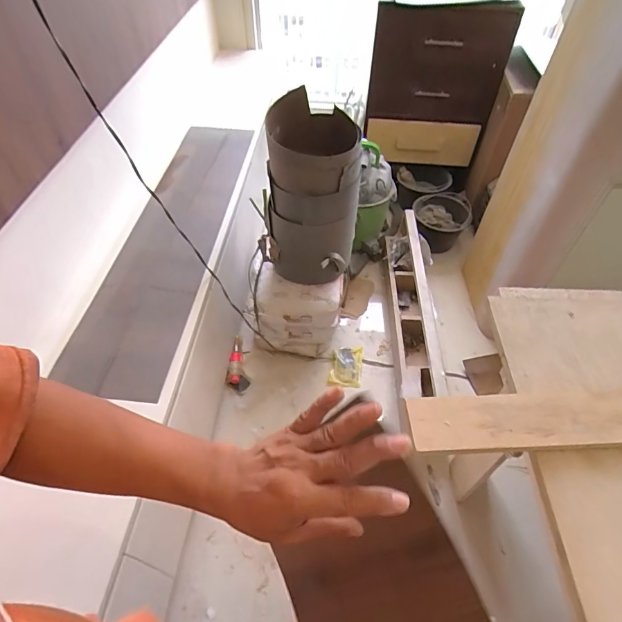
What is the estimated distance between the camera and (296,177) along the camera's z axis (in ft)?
3.717

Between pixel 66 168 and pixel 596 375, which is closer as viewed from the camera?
pixel 596 375

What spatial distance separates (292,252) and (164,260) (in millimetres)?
400

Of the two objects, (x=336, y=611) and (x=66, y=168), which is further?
(x=66, y=168)

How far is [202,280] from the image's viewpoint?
1108mm

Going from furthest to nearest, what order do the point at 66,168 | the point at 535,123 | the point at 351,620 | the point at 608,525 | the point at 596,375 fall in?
the point at 535,123, the point at 66,168, the point at 596,375, the point at 608,525, the point at 351,620

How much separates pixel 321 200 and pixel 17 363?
95.0 centimetres

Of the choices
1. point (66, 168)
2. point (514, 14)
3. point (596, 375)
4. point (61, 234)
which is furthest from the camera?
point (514, 14)

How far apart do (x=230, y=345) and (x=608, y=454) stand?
116.6 cm

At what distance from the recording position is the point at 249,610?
107.3cm

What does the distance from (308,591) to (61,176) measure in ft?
3.459

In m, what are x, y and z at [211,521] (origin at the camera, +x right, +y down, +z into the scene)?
(-0.275, 0.582, 1.142)

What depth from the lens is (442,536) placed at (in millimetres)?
321

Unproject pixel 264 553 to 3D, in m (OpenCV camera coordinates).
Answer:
(-0.124, 0.655, 1.113)

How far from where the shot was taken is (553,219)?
1240mm

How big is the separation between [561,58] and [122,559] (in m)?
1.623

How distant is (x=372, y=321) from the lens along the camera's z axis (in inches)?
65.68

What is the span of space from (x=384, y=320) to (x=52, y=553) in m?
1.241

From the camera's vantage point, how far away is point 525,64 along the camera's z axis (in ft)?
5.526

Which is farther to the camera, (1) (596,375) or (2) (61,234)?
(2) (61,234)

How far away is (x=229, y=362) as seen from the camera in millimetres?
1487

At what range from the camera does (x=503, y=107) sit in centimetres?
174.8

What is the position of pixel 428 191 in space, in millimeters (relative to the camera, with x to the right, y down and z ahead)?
(571, -581, 2005)
